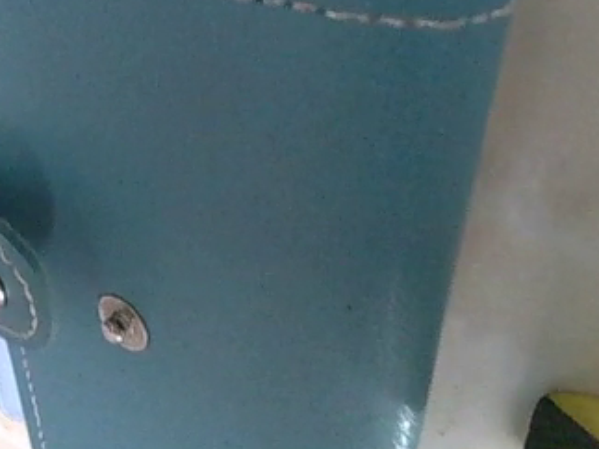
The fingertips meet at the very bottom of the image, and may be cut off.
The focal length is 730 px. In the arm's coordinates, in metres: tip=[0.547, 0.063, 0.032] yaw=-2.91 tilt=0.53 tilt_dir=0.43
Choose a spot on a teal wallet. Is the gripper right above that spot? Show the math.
Teal wallet: at (204, 260)
Where the gripper would land: (238, 410)
Error right in the picture ≈ -0.005 m
Error up in the picture ≈ 0.024 m
Picture right, in the arm's axes = (cos(yaw), sin(yaw)) = (cos(-2.91), sin(-2.91)) = (-0.973, -0.230)
Picture up, in the arm's axes = (-sin(yaw), cos(yaw)) = (0.230, -0.973)
Move = error right × picture right + error up × picture up = -0.005 × (-0.973, -0.230) + 0.024 × (0.230, -0.973) = (0.010, -0.022) m
New position = tip + move = (0.547, 0.063) + (0.010, -0.022) = (0.557, 0.041) m
Length of the move = √(0.010² + (-0.022)²) = 0.024 m
Lined up (within 0.02 m)? 0.024 ≥ 0.02, so no
